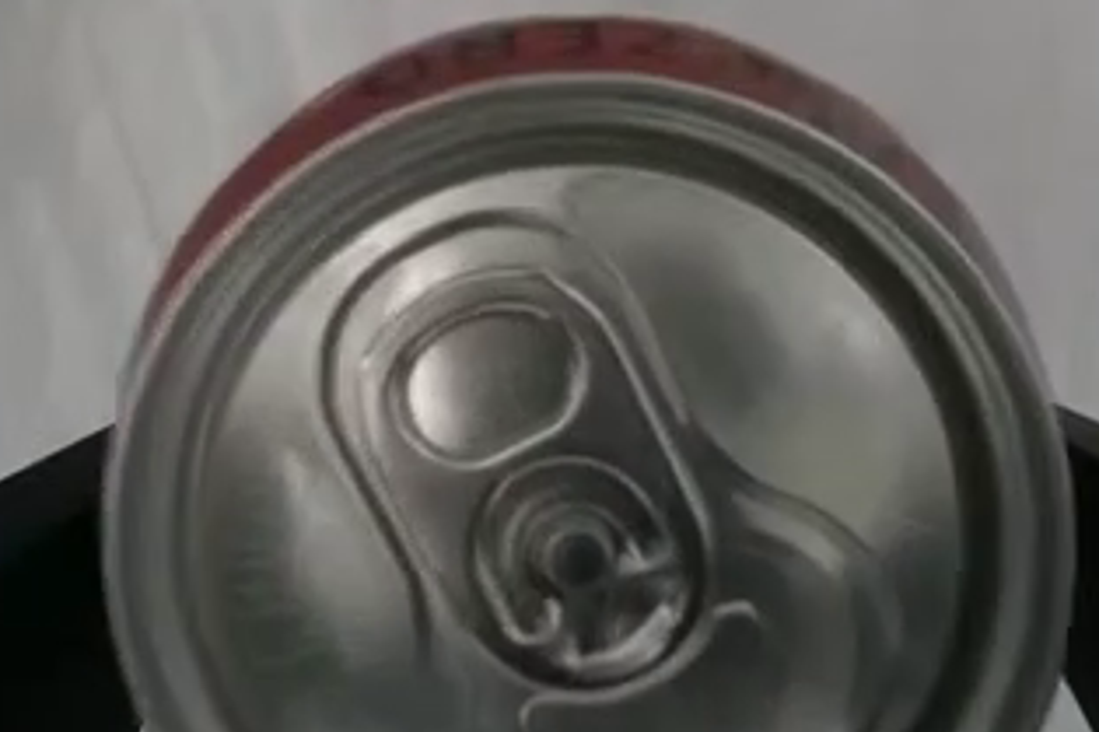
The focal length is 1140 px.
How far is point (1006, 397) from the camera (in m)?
0.073
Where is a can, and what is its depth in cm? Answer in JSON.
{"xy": [586, 513], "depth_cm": 7.2}
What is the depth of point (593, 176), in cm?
7.2
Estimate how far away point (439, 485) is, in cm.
7.3
